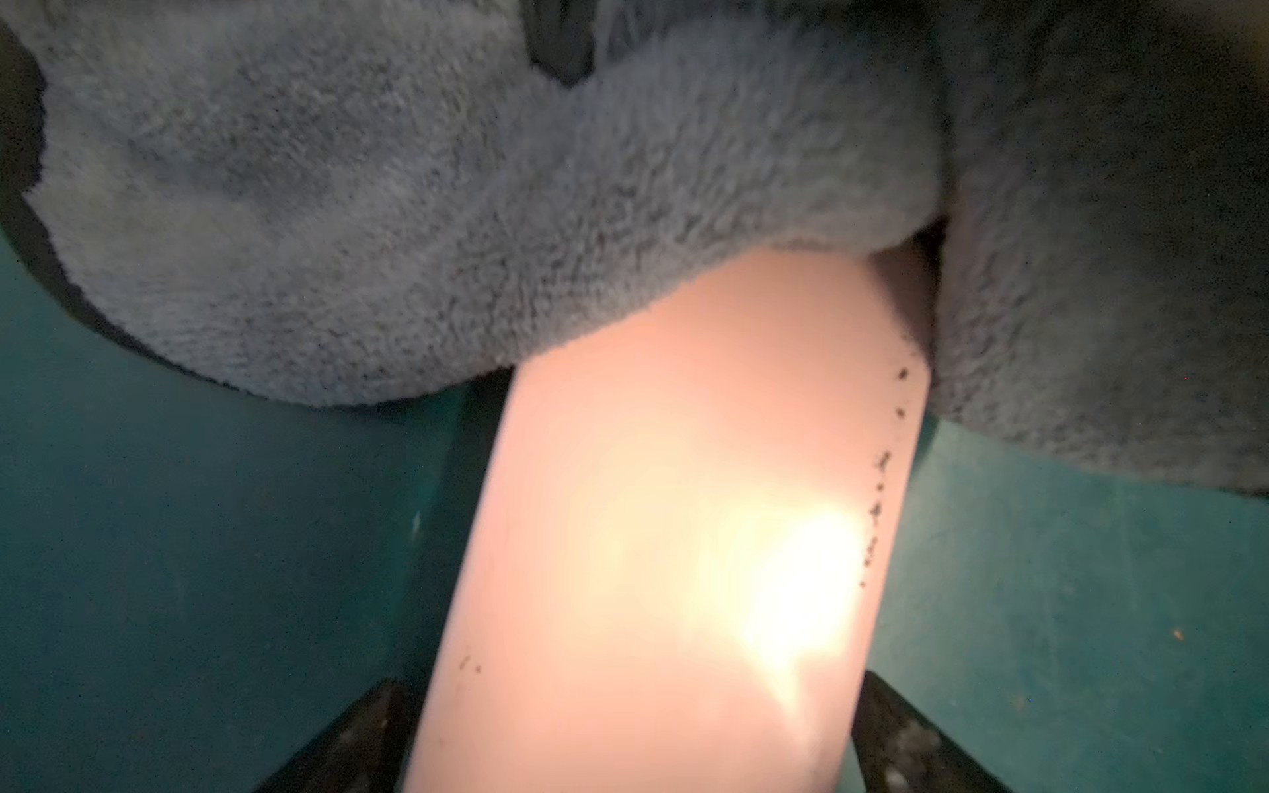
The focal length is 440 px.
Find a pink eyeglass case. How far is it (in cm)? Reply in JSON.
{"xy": [658, 549], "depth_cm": 7.5}
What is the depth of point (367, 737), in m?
0.08
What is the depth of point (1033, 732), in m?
0.10
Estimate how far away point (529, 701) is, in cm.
7.2
